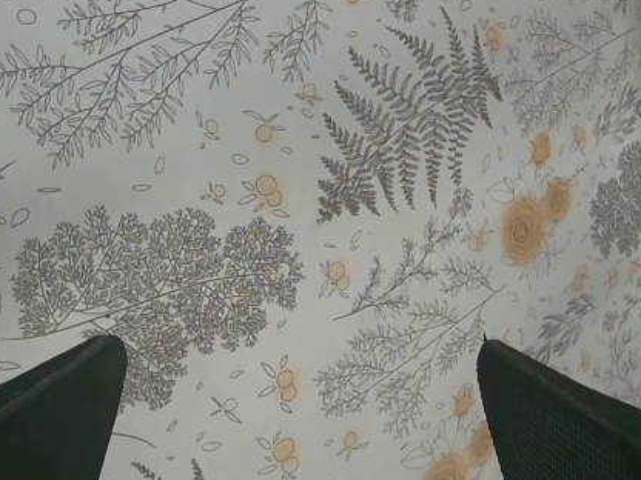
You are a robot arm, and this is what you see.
Q: Estimate depth: the spot at pixel <57, 434>. Reply in plain English.
A: The camera sees the spot at pixel <57, 434> at a depth of 10.8 cm.
Q: Estimate depth: the spot at pixel <221, 253>. Reply in plain English.
A: The camera sees the spot at pixel <221, 253> at a depth of 27.4 cm.
Q: Estimate depth: the spot at pixel <583, 43>. Reply in plain English.
A: The camera sees the spot at pixel <583, 43> at a depth of 42.6 cm.
Q: Estimate depth: the spot at pixel <313, 286>. Reply in plain English.
A: The camera sees the spot at pixel <313, 286> at a depth of 30.5 cm.
Q: Estimate depth: the spot at pixel <154, 196>. Reply in plain English.
A: The camera sees the spot at pixel <154, 196> at a depth of 25.5 cm.
Q: Estimate depth: the spot at pixel <8, 437>. Reply in plain English.
A: The camera sees the spot at pixel <8, 437> at a depth of 9.0 cm.
Q: How far does the camera sit from the spot at pixel <529, 306>? Reply in plain English.
A: From where the picture was taken, the spot at pixel <529, 306> is about 40.8 cm away.
